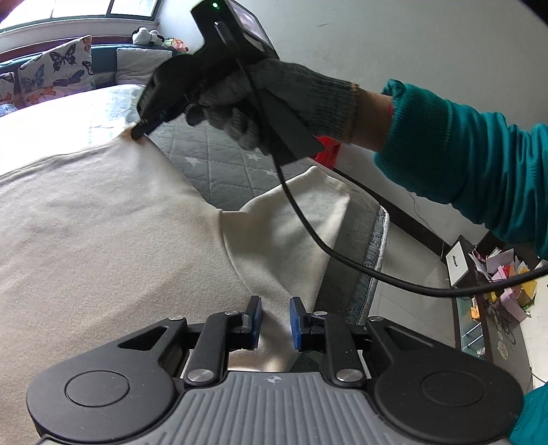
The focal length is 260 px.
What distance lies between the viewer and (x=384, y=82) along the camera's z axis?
5.016 ft

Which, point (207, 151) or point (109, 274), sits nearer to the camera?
point (109, 274)

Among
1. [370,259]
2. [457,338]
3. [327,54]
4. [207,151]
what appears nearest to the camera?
[370,259]

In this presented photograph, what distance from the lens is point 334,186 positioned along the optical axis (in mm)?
381

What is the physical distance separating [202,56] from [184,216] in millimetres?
142

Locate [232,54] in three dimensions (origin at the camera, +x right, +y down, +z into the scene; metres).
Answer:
(-0.035, -0.151, 0.163)

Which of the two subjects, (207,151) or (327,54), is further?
(327,54)

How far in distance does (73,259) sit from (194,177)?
17.4 cm

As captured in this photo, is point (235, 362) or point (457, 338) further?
point (457, 338)

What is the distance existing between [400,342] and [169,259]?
0.16m

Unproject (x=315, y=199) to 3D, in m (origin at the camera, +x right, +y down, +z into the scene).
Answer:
(0.053, -0.055, 0.332)

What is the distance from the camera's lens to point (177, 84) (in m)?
0.17

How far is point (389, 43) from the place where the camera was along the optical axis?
4.406 ft

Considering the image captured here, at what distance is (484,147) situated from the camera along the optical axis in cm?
17.1

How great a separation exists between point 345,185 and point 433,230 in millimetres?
1942

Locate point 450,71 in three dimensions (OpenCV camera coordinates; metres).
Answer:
(1.299, -1.263, 1.228)

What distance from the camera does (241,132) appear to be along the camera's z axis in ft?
0.68

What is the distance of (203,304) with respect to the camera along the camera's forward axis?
6.45 inches

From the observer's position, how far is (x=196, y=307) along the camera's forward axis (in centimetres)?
16.1

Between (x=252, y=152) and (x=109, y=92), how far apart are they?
421mm

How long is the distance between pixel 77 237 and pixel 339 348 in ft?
0.66

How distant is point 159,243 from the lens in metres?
0.19

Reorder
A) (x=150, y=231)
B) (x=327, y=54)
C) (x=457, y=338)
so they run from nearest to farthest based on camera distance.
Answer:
(x=150, y=231) → (x=457, y=338) → (x=327, y=54)
